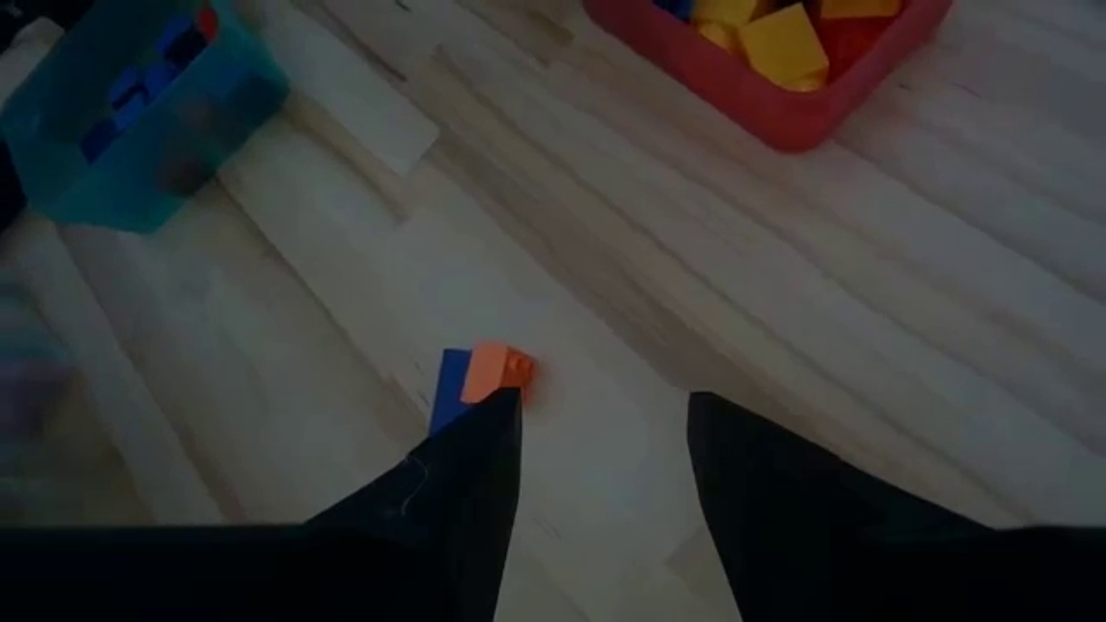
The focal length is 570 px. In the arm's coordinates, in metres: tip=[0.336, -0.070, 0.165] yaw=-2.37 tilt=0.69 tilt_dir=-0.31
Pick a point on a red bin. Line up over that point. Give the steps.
Red bin: pixel (780, 95)
Spot straight below the gripper: (711, 433)
Error right in the picture ≈ 0.042 m
Error up in the picture ≈ 0.136 m
Picture right, in the arm's axes = (cos(yaw), sin(yaw)) = (cos(-2.37), sin(-2.37)) = (-0.717, -0.697)
Picture up, in the arm's axes = (-sin(yaw), cos(yaw)) = (0.697, -0.717)
Move = error right * picture right + error up * picture up = 0.042 * (-0.717, -0.697) + 0.136 * (0.697, -0.717) = (0.065, -0.127) m
Target = tip + move = (0.336, -0.070) + (0.065, -0.127) = (0.401, -0.197) m
Length of the move = sqrt(0.065^2 + (-0.127)^2) = 0.143 m
Lined up already (within 0.02 m)? 0.143 >= 0.02, so no
